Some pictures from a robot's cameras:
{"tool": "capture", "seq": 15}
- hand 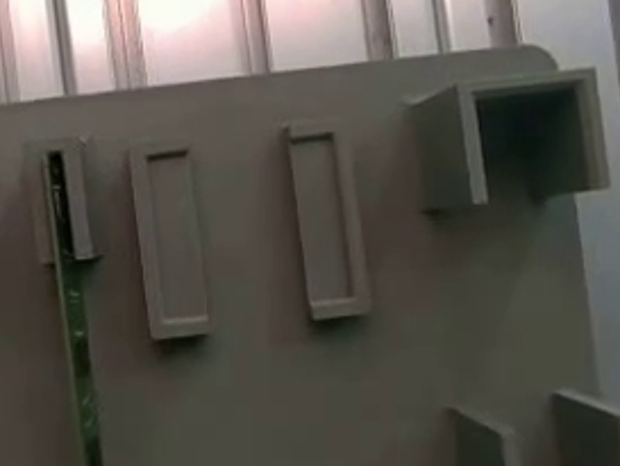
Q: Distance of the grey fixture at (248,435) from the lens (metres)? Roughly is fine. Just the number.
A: 0.27
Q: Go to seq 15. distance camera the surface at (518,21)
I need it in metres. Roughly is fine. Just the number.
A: 0.30
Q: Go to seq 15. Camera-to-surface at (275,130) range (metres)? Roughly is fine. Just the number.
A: 0.27
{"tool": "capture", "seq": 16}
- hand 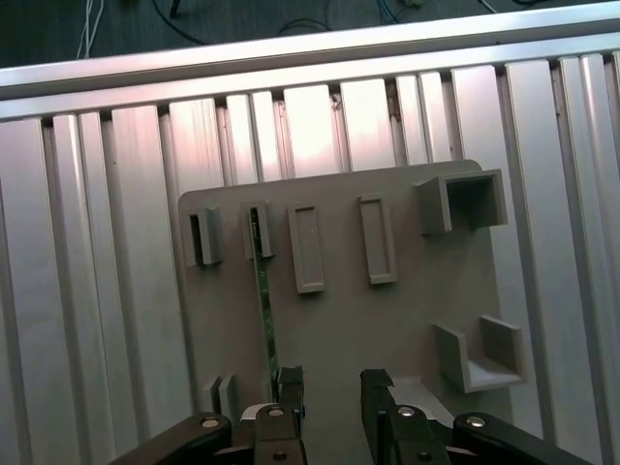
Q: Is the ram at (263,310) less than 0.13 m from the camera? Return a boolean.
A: false
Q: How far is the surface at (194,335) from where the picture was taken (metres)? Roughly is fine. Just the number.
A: 0.25
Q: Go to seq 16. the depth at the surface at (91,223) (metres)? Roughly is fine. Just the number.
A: 0.26
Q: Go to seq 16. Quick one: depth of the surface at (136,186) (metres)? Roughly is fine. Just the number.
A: 0.26
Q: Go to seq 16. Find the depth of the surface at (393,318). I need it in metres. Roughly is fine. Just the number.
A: 0.26
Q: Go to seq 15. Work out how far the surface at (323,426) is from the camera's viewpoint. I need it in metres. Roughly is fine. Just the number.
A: 0.28
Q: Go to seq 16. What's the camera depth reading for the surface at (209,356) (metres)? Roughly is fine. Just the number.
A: 0.25
